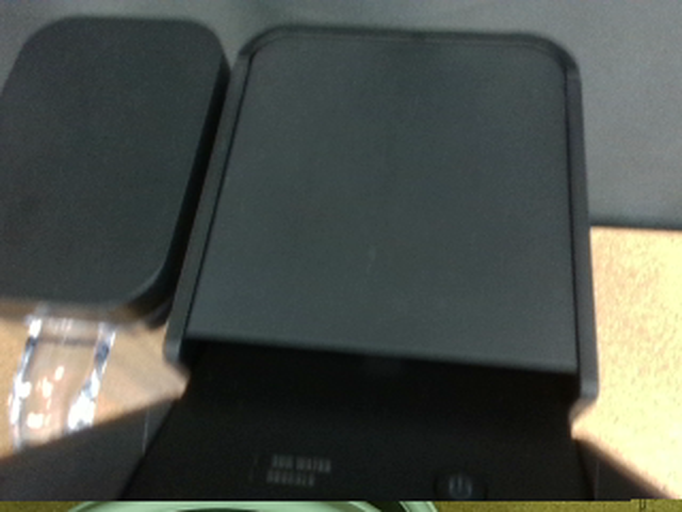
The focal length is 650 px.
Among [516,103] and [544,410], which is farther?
[516,103]

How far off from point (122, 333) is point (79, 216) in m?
0.040

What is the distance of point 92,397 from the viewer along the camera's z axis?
21.2 centimetres

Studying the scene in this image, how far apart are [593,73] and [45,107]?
1.132ft

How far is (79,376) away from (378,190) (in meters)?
0.115

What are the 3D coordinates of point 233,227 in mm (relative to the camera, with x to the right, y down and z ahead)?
(-36, -9, 201)

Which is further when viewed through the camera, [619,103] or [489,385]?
[619,103]

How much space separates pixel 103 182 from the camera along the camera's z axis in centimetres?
21.1

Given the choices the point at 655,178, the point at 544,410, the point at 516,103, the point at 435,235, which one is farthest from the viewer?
the point at 655,178

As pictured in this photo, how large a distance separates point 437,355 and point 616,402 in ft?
1.138

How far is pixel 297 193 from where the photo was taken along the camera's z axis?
206mm

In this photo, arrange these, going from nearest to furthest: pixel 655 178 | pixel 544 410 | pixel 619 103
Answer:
1. pixel 544 410
2. pixel 619 103
3. pixel 655 178

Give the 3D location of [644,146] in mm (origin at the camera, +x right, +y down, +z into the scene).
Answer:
(215, -80, 483)

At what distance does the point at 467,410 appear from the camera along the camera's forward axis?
0.558 feet

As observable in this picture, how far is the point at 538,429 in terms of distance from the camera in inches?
6.54

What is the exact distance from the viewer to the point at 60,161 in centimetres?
21.6

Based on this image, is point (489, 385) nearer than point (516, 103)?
Yes

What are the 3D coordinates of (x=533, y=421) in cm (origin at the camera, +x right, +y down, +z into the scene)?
(4.7, 4.2, 16.7)

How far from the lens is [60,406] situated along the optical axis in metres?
0.213

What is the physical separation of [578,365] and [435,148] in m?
0.081

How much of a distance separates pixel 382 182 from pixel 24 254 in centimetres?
11.2

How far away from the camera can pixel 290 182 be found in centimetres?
20.8

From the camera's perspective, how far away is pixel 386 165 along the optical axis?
209mm
